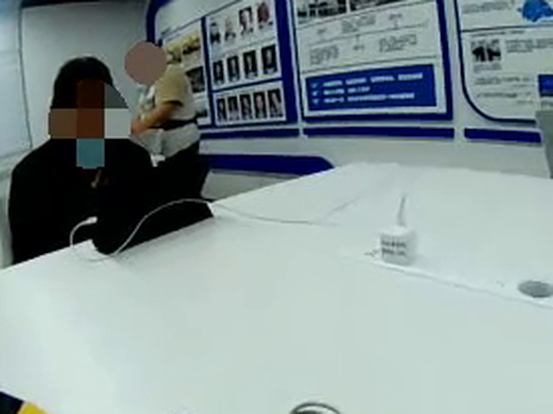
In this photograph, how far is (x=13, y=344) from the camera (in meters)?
0.375

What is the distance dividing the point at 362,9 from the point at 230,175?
6.867ft

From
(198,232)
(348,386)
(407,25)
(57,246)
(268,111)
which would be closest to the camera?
(348,386)

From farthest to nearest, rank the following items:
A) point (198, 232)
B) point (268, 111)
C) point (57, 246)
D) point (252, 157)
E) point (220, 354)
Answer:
point (252, 157) → point (268, 111) → point (57, 246) → point (198, 232) → point (220, 354)

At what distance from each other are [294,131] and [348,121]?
1.789ft

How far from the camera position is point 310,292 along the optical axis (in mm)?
437

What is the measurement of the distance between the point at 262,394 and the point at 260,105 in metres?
3.242

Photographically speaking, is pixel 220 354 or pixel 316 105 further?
pixel 316 105

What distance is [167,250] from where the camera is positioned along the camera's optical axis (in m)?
0.640

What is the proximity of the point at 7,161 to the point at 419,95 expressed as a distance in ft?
13.096

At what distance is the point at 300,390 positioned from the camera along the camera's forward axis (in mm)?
281

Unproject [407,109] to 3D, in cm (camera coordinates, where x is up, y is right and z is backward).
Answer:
(58.3, 76.1, -236.9)

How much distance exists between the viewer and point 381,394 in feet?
0.866

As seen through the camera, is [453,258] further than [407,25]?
No

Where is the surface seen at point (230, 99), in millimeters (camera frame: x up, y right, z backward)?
(954, -418, -3665)

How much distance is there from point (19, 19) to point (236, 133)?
2.849 metres

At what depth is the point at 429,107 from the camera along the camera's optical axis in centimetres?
225.4

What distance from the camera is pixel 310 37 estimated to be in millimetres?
2771

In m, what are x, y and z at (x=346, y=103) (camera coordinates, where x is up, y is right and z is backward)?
(0.685, 0.454, -2.702)

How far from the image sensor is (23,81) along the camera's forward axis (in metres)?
3.831

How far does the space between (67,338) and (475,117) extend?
2178 millimetres

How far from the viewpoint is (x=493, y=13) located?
1782mm

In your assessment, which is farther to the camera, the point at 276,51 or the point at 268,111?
the point at 268,111
